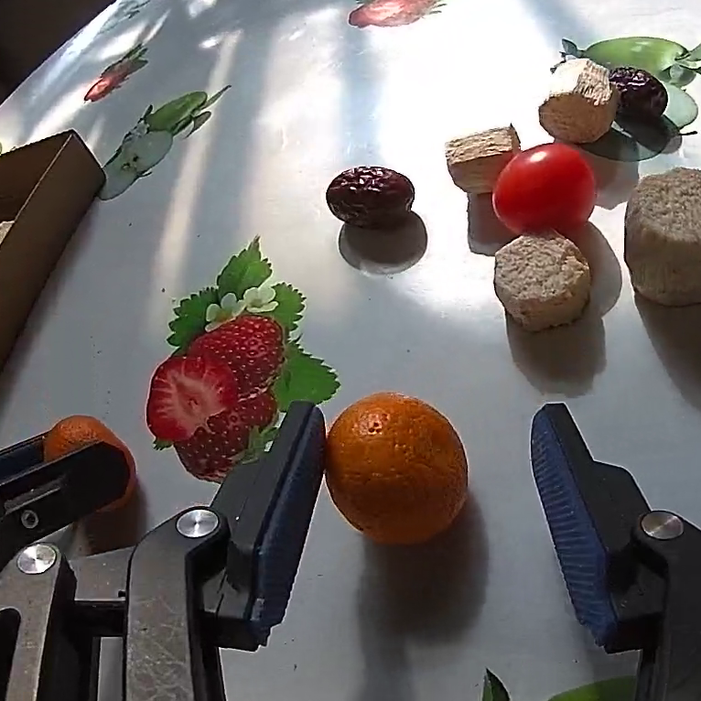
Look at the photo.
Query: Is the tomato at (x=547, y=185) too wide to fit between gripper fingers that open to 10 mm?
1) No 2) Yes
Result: 2
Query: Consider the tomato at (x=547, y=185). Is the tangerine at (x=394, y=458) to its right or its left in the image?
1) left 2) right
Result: 1
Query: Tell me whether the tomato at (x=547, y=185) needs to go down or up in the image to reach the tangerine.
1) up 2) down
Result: 2
